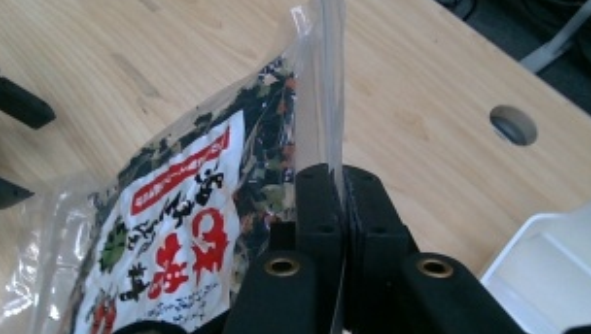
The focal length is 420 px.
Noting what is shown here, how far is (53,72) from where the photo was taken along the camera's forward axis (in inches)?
13.58

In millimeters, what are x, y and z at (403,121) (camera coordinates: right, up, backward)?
(97, 41, -382)

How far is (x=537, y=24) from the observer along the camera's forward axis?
1596 millimetres

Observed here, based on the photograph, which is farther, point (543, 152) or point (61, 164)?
point (543, 152)

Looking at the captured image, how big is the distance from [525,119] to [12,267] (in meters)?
0.444

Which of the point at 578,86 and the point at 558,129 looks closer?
the point at 558,129

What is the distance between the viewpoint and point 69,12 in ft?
1.257

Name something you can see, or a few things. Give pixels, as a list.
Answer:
- bag [179,233]

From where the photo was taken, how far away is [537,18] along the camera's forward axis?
5.301 feet

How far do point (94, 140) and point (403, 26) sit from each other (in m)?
0.326

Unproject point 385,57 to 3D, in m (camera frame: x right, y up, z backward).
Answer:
(0.090, 0.109, -0.424)

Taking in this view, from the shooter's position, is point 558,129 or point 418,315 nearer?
point 418,315

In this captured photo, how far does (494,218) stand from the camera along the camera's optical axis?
1.124 ft

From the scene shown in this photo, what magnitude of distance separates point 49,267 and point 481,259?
0.303 meters

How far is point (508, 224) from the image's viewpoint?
34.2 cm

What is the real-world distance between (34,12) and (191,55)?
0.143 m

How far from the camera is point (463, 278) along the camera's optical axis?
6.8 cm

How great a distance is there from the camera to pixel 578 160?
395 millimetres
